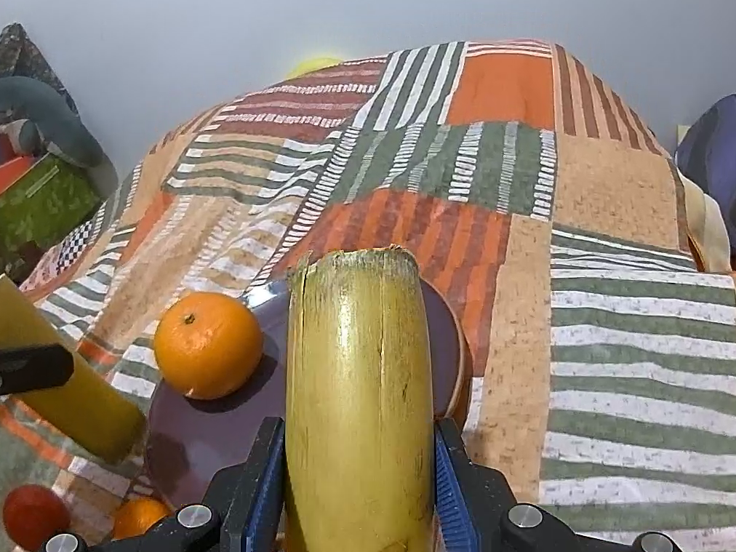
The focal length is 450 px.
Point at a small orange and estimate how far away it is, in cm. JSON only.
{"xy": [207, 341], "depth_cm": 24.0}
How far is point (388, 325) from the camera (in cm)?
10.5
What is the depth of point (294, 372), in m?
0.11
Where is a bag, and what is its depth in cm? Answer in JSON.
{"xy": [724, 154], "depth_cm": 82.8}
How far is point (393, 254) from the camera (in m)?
0.11
